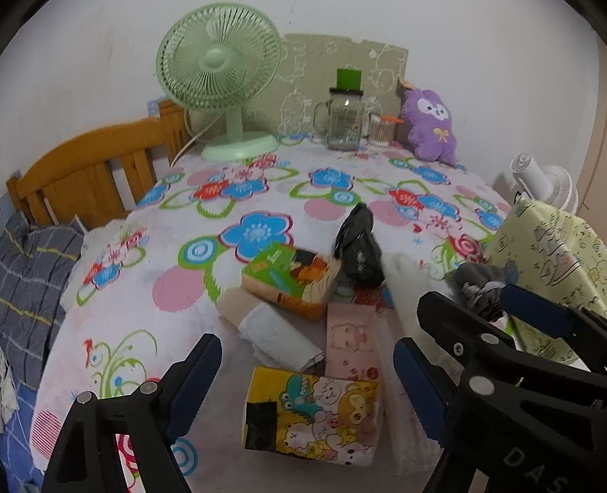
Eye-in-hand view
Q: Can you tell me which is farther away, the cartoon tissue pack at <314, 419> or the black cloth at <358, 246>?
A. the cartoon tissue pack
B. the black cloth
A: B
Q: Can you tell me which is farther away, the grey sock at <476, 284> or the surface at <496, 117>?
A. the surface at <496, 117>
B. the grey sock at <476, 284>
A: A
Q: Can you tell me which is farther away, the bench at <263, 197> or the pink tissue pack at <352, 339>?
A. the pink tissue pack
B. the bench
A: B
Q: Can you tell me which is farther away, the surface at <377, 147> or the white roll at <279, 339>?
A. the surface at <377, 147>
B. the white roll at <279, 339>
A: A
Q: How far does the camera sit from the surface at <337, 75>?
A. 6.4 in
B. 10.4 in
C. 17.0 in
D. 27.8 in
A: C
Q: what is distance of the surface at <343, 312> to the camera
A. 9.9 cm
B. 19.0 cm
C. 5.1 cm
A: B
